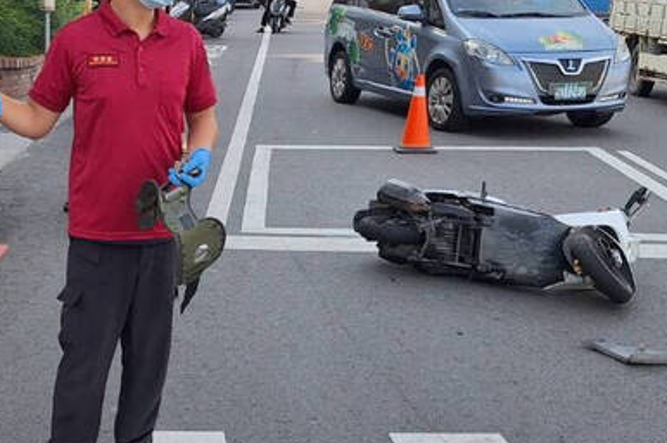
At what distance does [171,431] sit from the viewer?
4396 mm

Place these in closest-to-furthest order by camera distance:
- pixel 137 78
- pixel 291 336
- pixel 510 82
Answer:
pixel 137 78
pixel 291 336
pixel 510 82

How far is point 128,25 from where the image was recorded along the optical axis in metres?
3.51

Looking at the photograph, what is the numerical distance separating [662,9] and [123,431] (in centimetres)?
1245

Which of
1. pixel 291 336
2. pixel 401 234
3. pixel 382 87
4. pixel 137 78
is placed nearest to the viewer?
pixel 137 78

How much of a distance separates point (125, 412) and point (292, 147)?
24.3 feet

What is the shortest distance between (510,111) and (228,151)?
3.14 meters

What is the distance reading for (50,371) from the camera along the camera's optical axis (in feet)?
16.3

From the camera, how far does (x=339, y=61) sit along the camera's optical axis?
14.5 meters

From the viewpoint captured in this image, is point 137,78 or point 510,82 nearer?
point 137,78

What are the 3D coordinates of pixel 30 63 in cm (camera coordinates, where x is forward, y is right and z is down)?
(1305, -388, -202)

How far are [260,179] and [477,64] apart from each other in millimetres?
3280

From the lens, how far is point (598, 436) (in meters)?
4.55

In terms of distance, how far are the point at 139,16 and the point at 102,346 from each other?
1162 mm

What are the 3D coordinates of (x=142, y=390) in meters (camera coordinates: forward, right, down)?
(3.77, -0.69, 0.60)

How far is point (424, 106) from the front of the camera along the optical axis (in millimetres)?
10765

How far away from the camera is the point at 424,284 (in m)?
6.56

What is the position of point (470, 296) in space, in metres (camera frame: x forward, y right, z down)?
(6.39, 0.83, 0.45)

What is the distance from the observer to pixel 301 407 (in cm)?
470

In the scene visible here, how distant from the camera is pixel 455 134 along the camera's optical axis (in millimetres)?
11961

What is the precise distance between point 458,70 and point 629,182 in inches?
106

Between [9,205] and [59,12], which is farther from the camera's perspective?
[59,12]

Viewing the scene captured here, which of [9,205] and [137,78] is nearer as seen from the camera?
[137,78]
